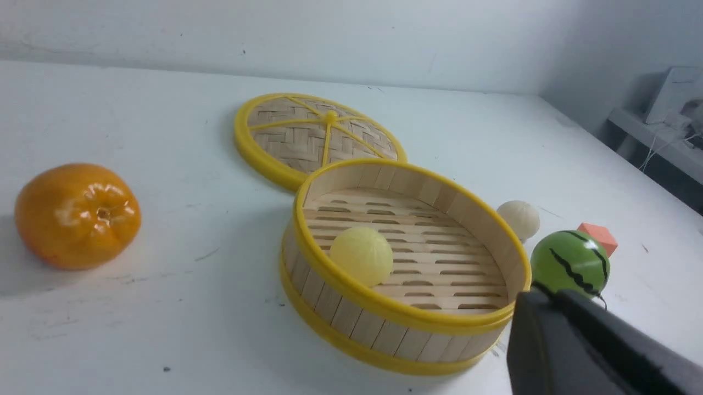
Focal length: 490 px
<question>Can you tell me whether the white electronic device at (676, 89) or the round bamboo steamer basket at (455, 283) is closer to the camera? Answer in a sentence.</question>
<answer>The round bamboo steamer basket is nearer.</answer>
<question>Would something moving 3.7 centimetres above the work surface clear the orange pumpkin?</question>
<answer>no</answer>
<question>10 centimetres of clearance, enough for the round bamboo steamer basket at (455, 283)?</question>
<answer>no</answer>
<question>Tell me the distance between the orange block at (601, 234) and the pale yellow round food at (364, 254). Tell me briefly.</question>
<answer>~34.7 centimetres</answer>
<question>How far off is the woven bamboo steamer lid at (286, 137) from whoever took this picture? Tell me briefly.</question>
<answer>About 57.5 centimetres.</answer>
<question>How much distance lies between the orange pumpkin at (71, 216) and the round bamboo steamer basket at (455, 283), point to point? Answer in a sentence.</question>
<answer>I get 31.0 centimetres.</answer>
